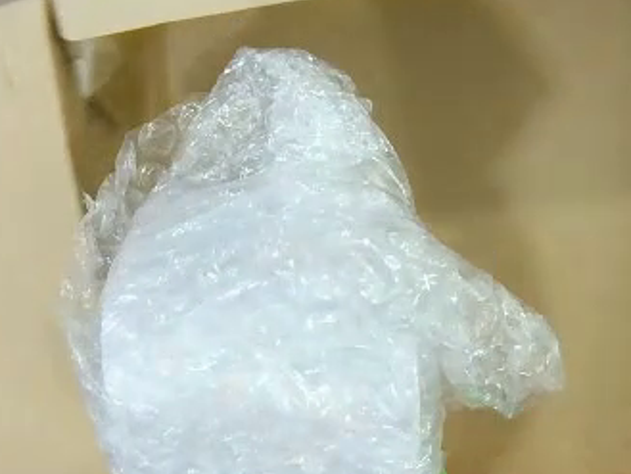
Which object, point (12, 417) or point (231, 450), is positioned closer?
point (231, 450)

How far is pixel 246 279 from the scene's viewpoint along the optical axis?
0.321 ft

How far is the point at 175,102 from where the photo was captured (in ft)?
0.81

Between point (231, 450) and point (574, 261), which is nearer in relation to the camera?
point (231, 450)

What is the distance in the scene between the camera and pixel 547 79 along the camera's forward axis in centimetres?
23.4

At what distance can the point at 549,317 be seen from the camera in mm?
259

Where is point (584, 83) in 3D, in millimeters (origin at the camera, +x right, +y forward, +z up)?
(96, 233, 55)

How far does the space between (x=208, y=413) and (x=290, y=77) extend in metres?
0.07

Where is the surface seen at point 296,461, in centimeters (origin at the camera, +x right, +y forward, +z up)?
(-0.3, 9.4, -3.1)

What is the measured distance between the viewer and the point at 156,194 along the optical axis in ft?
0.38

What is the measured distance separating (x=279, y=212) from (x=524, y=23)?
0.531ft

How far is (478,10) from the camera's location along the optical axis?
0.23m

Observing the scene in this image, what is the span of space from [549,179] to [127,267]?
7.27 inches

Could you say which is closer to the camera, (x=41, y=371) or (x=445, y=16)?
(x=41, y=371)

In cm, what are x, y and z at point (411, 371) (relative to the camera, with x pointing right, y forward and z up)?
(1.4, 9.6, -1.9)

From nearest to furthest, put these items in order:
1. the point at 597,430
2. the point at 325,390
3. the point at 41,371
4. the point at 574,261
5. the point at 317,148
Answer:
the point at 325,390 < the point at 317,148 < the point at 41,371 < the point at 574,261 < the point at 597,430

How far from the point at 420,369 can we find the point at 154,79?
0.17 meters

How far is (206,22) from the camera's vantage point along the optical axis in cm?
23.8

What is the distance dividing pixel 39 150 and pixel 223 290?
0.326ft

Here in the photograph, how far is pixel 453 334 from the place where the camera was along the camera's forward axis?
4.14 inches

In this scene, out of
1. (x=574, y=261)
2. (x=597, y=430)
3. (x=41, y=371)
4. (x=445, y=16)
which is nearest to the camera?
(x=41, y=371)

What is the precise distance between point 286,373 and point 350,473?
18mm

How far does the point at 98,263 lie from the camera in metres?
0.12
